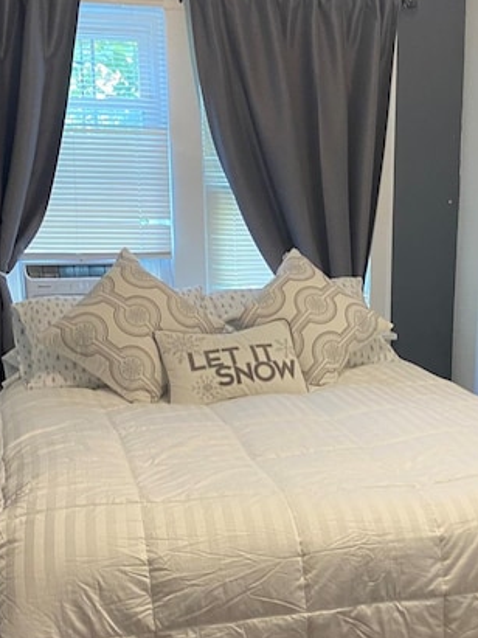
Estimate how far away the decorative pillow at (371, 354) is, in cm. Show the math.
Edge pixels: (347, 366), (395, 353)
True size ≈ 18.2 cm
Apparent size = sqrt((395 - 347)^2 + (366 - 353)^2) = 50 px
Focal length ≈ 960 px
Distance = focal length * true size / apparent size = 960 * 18.2 / 50 = 349.4 cm
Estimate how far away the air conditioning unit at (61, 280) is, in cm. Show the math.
Edge pixels: (23, 269), (110, 267)
True size ≈ 34.5 cm
Apparent size = sqrt((110 - 23)^2 + (269 - 267)^2) = 87 px
Distance = focal length * true size / apparent size = 960 * 34.5 / 87 = 380.7 cm
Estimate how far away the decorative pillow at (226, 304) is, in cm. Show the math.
Edge pixels: (183, 292), (260, 291)
True size ≈ 28.5 cm
Apparent size = sqrt((260 - 183)^2 + (292 - 291)^2) = 77 px
Distance = focal length * true size / apparent size = 960 * 28.5 / 77 = 355.3 cm
